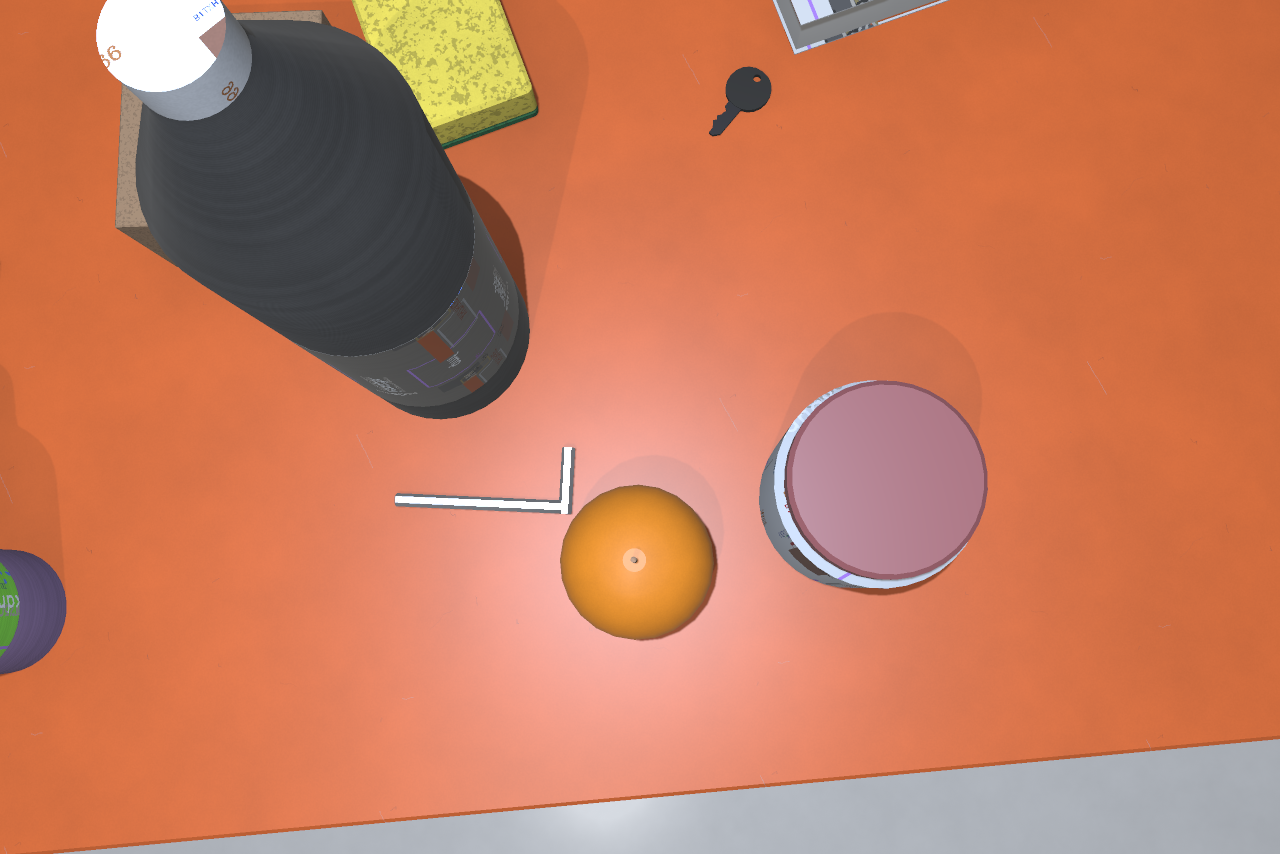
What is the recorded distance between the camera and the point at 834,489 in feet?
1.431

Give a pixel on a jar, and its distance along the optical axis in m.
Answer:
(874, 486), 0.436 m

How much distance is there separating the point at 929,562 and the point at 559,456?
0.198 metres

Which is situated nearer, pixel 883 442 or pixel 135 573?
pixel 883 442

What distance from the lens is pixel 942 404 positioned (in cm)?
44.0

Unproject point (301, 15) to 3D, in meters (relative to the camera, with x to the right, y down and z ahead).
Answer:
(-0.157, -0.190, 0.521)

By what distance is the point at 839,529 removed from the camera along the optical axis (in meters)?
0.434

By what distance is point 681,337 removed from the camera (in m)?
0.560

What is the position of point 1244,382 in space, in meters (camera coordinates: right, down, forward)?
(0.294, -0.022, 0.548)

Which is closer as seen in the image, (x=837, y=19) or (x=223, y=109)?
(x=223, y=109)

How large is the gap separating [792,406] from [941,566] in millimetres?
131

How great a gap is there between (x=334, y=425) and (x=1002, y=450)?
1.079 feet

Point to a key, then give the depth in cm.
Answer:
[742,96], 57.4 cm

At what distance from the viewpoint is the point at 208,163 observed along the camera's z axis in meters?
0.286

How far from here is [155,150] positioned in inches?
11.56

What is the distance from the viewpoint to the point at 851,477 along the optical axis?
0.437m

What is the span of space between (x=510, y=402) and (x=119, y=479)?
19.8 cm

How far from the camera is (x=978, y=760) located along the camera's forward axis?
1.730 feet

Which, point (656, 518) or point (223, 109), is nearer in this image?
point (223, 109)
